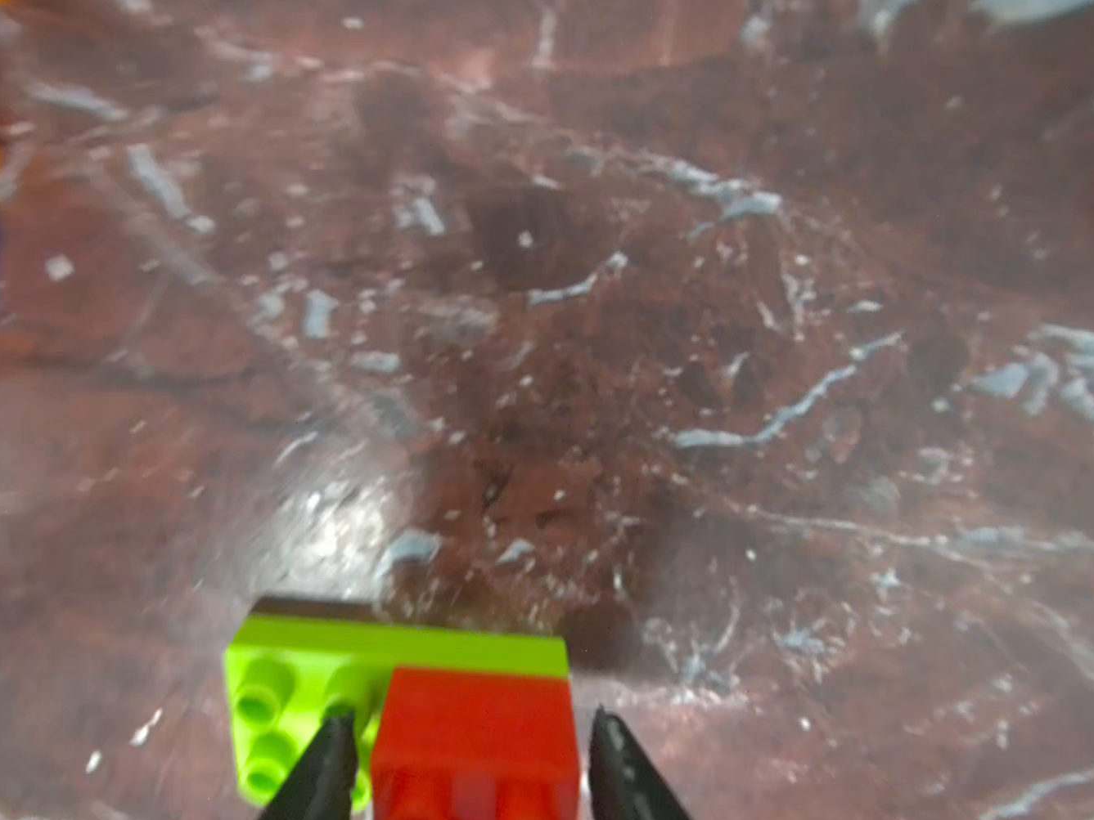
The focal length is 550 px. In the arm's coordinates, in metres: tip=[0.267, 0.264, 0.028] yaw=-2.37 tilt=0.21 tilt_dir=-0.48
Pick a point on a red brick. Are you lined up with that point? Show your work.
Red brick: pixel (474, 763)
Where the gripper would land: (471, 742)
Error right in the picture: about 0.001 m
Error up in the picture: about 0.009 m (measured parallel to the ground, though from here the point appears below the landing spot)
Picture right, in the arm's axes = (cos(yaw), sin(yaw)) = (cos(-2.37), sin(-2.37)) = (-0.717, -0.697)
Picture up, in the arm's axes = (-sin(yaw), cos(yaw)) = (0.697, -0.717)
Move = error right * picture right + error up * picture up = 0.001 * (-0.717, -0.697) + 0.009 * (0.697, -0.717) = (0.006, -0.007) m
Target = tip + move = (0.267, 0.264) + (0.006, -0.007) = (0.273, 0.257) m
Distance to move = sqrt(0.006^2 + (-0.007)^2) = 0.009 m
Lined up (within 0.02 m)? 0.009 < 0.02, so yes
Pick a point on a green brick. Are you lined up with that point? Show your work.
Green brick: pixel (282, 693)
Where the gripper would land: (471, 742)
Error right in the picture: about -0.035 m
Error up in the picture: about 0.004 m
Picture right, in the arm's axes = (cos(yaw), sin(yaw)) = (cos(-2.37), sin(-2.37)) = (-0.717, -0.697)
Picture up, in the arm's axes = (-sin(yaw), cos(yaw)) = (0.697, -0.717)
Move = error right * picture right + error up * picture up = -0.035 * (-0.717, -0.697) + 0.004 * (0.697, -0.717) = (0.028, 0.022) m
Target = tip + move = (0.267, 0.264) + (0.028, 0.022) = (0.295, 0.286) m
Distance to move = sqrt(0.028^2 + 0.022^2) = 0.036 m
Lined up (within 0.02 m)? 0.036 >= 0.02, so no
